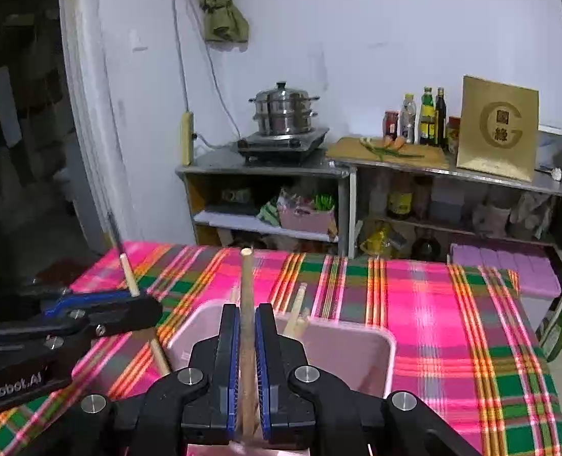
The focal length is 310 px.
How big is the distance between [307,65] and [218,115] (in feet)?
1.69

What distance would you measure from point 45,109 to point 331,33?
257.9cm

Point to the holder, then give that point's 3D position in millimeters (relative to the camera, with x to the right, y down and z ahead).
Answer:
[368, 342], at (63, 79, 203)

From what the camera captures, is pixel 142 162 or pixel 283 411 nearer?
pixel 283 411

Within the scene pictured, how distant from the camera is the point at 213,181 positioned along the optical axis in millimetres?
1451

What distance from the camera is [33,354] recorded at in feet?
0.24

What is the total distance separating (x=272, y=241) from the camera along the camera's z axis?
5.186 feet

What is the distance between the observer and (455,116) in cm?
118.9

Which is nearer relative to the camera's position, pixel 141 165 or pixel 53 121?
pixel 141 165

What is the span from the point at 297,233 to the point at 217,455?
1091 mm

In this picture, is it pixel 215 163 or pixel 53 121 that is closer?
pixel 215 163

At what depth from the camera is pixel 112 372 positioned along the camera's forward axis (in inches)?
12.58

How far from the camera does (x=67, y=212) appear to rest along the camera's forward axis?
2468 millimetres

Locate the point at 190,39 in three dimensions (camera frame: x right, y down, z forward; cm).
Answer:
(-39.5, -88.5, 122.2)

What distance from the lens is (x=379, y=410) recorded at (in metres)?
0.07

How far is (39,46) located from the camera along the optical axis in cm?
179.4

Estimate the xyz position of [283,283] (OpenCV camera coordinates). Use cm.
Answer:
(0.5, 8.6, 48.3)

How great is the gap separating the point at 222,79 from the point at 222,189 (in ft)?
2.00
